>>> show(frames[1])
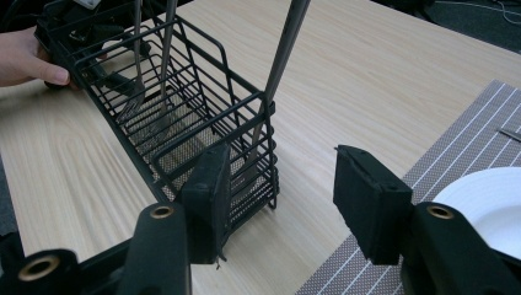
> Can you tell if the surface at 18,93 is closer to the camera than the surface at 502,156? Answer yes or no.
no
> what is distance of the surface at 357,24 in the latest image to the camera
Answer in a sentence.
The image puts the surface at 357,24 in the latest image at a depth of 17.2 in.
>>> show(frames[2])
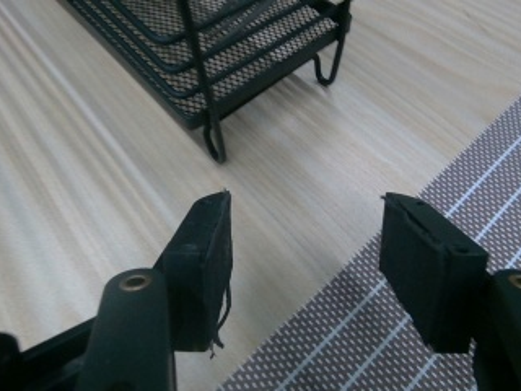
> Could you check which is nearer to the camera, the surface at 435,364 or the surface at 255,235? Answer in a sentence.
Of the surface at 435,364 and the surface at 255,235, the lower depth value goes to the surface at 435,364.
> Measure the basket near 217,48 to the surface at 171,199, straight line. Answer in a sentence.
Measured in 3D, the distance from the basket near 217,48 to the surface at 171,199 is 2.4 in.
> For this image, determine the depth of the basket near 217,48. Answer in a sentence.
The distance between the lens and the basket near 217,48 is 4.1 in.
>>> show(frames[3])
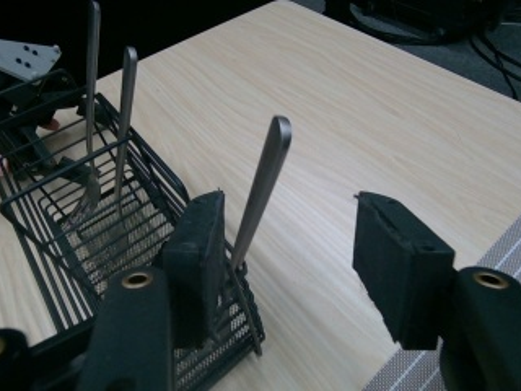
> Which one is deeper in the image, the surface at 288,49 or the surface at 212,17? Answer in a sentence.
When the surface at 212,17 and the surface at 288,49 are compared by camera distance, the farther is the surface at 212,17.
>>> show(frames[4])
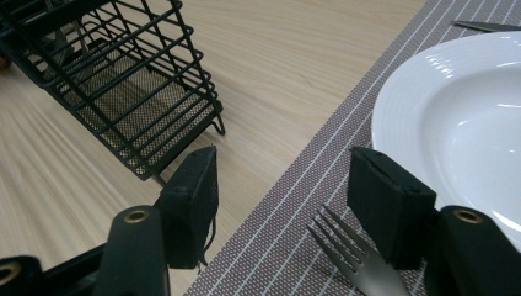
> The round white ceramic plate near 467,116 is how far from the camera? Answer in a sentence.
The distance from the camera to the round white ceramic plate near 467,116 is 7.6 in.
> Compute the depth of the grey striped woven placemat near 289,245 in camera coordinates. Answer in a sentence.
From the lens, the grey striped woven placemat near 289,245 is about 6.6 in away.
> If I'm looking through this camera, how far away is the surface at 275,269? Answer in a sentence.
The surface at 275,269 sits 6.3 in from the camera.
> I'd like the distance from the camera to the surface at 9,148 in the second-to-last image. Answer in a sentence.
Seen from the camera, the surface at 9,148 in the second-to-last image lies at a depth of 13.0 in.
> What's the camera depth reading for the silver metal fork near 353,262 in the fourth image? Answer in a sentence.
The camera sees the silver metal fork near 353,262 in the fourth image at a depth of 6.0 in.
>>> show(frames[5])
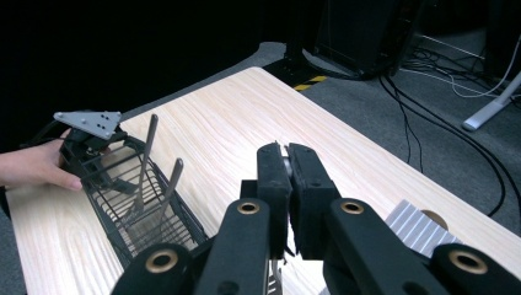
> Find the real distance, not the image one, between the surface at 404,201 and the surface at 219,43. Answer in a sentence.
The Euclidean distance from the surface at 404,201 to the surface at 219,43 measures 45.3 in.
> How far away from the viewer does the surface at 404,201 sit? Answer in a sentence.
By my estimate, the surface at 404,201 is 17.9 in from the camera.
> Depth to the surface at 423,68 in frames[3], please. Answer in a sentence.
The distance between the lens and the surface at 423,68 in frames[3] is 18.0 in.
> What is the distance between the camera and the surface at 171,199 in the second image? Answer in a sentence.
The camera's distance to the surface at 171,199 in the second image comes out to 5.4 in.
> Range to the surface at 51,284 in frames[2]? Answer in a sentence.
The range from the camera to the surface at 51,284 in frames[2] is 4.9 in.
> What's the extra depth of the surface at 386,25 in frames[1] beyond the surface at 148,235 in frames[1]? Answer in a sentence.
The additional distance from the camera to the surface at 386,25 in frames[1], beyond the surface at 148,235 in frames[1], is 14.6 in.
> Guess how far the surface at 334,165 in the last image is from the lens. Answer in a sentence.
The scene depth at the surface at 334,165 in the last image is 20.0 in.
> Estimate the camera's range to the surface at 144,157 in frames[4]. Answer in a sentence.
From the lens, the surface at 144,157 in frames[4] is about 6.7 in away.
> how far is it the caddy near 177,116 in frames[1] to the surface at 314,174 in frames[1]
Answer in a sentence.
From the caddy near 177,116 in frames[1] to the surface at 314,174 in frames[1] it is 7.3 in.
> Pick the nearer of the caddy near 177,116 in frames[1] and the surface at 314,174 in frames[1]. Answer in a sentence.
Comparing the caddy near 177,116 in frames[1] with the surface at 314,174 in frames[1], the nearer to the camera is the surface at 314,174 in frames[1].
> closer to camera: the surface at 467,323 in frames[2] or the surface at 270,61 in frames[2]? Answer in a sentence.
In the depth comparison of the surface at 467,323 in frames[2] and the surface at 270,61 in frames[2], the closer one is the surface at 467,323 in frames[2].
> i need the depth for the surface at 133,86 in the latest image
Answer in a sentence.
Looking through the camera, the surface at 133,86 in the latest image is about 43.9 in away.
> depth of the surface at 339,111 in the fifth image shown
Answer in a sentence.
The surface at 339,111 in the fifth image shown sits 62.6 in from the camera.
